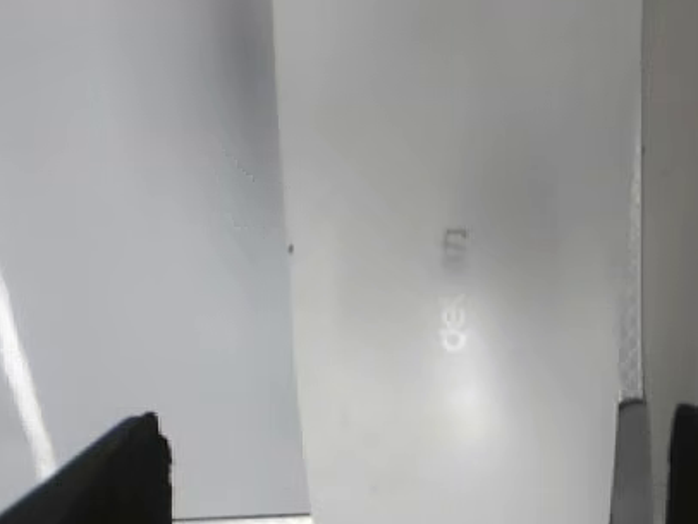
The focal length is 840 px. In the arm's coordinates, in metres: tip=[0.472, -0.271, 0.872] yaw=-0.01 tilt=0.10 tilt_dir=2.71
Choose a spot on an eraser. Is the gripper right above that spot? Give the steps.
Eraser: at (465, 236)
Going straight down, the gripper lands at: (431, 337)
Error right in the picture ≈ 0.006 m
Error up in the picture ≈ 0.020 m
Picture right, in the arm's axes = (cos(yaw), sin(yaw)) = (cos(-0.01), sin(-0.01)) = (1.000, -0.010)
Picture up, in the arm's axes = (-sin(yaw), cos(yaw)) = (0.010, 1.000)
Move = error right * picture right + error up * picture up = 0.006 * (1.000, -0.010) + 0.020 * (0.010, 1.000) = (0.006, 0.020) m
Goal = tip + move = (0.472, -0.271) + (0.006, 0.020) = (0.478, -0.251) m
Length of the move = sqrt(0.006^2 + 0.020^2) = 0.021 m
Lined up (within 0.02 m)? 0.021 >= 0.02, so no
